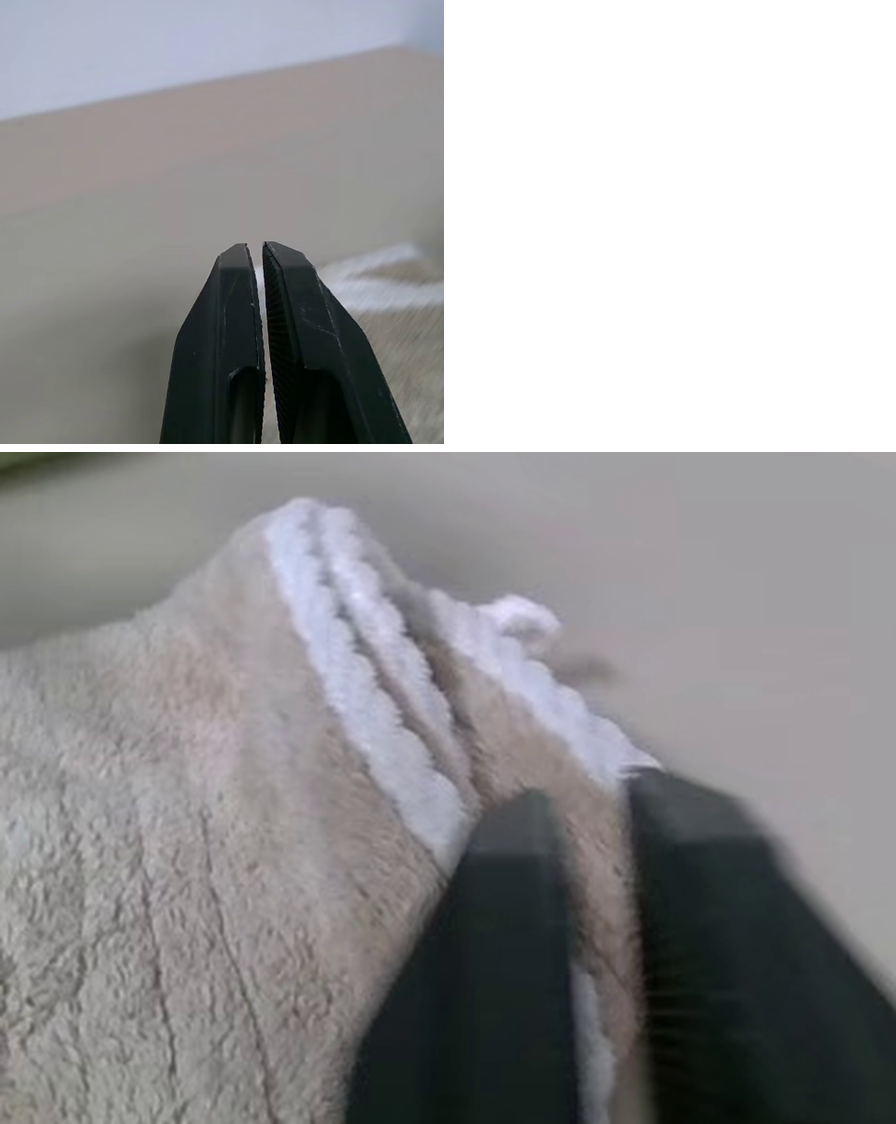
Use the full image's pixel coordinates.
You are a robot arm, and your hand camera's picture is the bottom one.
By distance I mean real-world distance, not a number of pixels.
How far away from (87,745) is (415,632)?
5.7 cm

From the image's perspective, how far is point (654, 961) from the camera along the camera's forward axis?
76 millimetres

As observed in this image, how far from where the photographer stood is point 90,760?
0.174 metres

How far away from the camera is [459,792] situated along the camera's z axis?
0.136 meters

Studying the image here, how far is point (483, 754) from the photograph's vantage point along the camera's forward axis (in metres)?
0.143

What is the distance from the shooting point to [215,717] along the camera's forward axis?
0.183 meters

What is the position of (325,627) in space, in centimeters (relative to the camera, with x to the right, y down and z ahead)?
(-1.9, -2.5, 16.5)

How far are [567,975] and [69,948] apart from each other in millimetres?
89

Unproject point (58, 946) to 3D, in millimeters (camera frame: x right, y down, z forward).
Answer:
(-49, 20, 139)

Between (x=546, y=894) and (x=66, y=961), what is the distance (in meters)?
0.084

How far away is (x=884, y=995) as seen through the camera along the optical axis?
69mm

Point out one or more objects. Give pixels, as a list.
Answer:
- towel [148, 920]

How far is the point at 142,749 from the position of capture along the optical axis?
17.7 centimetres

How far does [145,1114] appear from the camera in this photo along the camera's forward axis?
118 millimetres
